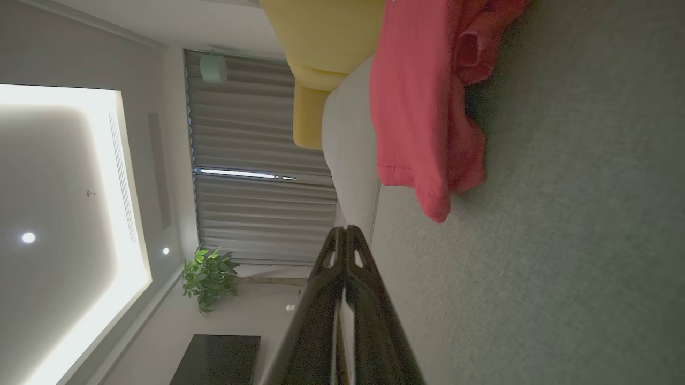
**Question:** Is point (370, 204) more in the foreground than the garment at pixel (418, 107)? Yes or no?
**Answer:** No

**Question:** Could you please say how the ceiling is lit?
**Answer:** The ceiling has a bright glowing strip around a recessed area, along with small round spotlights.

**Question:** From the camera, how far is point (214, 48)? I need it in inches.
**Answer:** Around 116 inches

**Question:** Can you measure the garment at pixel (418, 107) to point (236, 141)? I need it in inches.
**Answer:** Around 151 inches

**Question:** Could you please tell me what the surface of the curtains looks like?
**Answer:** The curtains hang in many parallel folds, giving them a ridged, pleated look.

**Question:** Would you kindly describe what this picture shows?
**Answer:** It is a sideways view of a living room, with a dark gripper in front of a grey sofa that has a red piece of clothing and yellow cushions on it, and curtains, a plant and a lit ceiling beyond.

